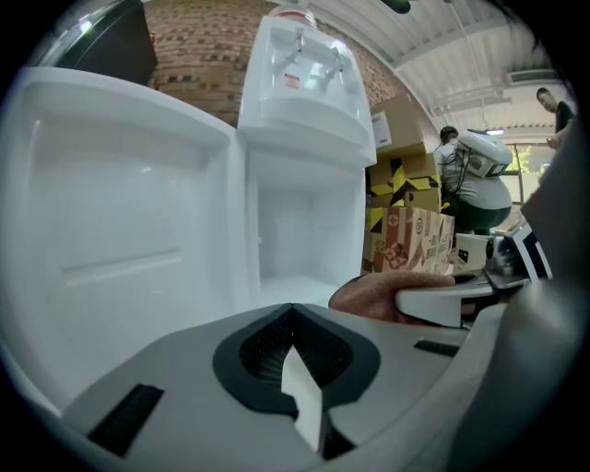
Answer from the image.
is the surface at (333, 275) behind the surface at (194, 250) depth-wise
Answer yes or no. Answer: Yes
Which is closest to the camera between the surface at (256, 113) and the surface at (334, 334)? Answer: The surface at (334, 334)
Depth of the surface at (265, 177) minus depth of the surface at (241, 225) (centimetres)? A rough figure will do. Answer: 10 cm
Tell me the distance between the camera and the surface at (171, 236). [centimetres] A rough figure will do. Answer: 13 cm
From the surface at (171, 236), how far is the surface at (194, 250) (centimetres)? A rough figure will do. Answer: 4 cm
